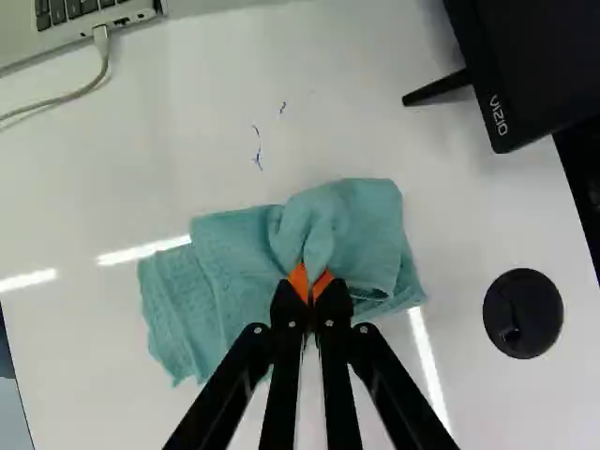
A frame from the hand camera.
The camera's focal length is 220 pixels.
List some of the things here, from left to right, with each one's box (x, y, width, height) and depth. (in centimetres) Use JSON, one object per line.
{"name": "white cable", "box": [0, 25, 110, 98], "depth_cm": 21.5}
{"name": "black round desk grommet", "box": [483, 268, 80, 91], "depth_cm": 22.0}

